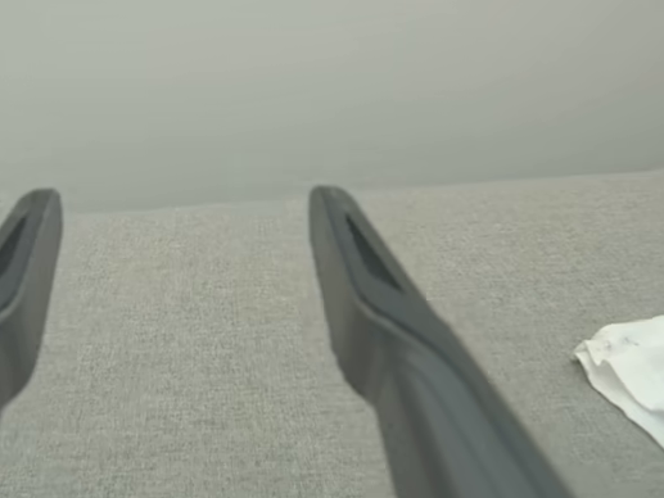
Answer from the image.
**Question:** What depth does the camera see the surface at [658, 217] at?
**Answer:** The depth is 17.0 in.

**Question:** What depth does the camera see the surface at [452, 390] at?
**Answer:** The depth is 3.2 in.

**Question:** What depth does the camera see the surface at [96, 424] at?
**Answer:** The depth is 10.6 in.

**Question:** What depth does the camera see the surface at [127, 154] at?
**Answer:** The depth is 25.9 in.

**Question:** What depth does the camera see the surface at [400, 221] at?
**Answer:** The depth is 16.7 in.

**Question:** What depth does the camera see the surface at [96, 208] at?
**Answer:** The depth is 27.2 in.

